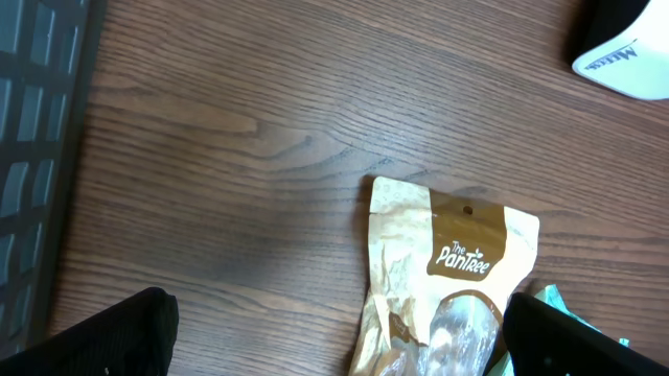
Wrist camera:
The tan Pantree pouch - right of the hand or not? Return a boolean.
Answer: true
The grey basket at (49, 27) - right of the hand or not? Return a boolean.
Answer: false
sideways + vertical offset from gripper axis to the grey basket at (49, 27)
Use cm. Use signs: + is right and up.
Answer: -13.5, 7.1
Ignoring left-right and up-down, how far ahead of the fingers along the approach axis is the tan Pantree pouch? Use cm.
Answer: 12.3
